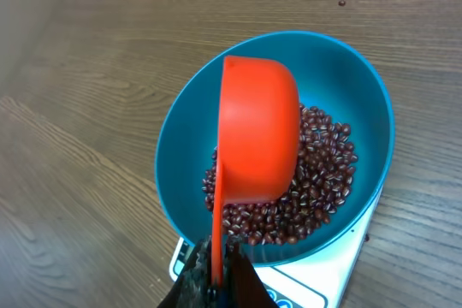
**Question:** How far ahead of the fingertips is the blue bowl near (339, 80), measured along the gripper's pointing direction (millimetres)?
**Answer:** 138mm.

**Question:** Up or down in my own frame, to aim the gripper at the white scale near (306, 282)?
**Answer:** You'd move down.

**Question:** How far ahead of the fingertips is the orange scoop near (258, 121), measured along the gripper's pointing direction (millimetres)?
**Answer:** 18mm.

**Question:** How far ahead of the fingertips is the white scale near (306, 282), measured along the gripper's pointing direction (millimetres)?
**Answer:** 81mm.

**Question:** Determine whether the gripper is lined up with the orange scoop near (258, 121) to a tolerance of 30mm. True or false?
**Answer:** false

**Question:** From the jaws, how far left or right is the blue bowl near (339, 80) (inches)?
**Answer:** That's 3in to the right.

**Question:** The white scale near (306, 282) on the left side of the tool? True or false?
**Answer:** false

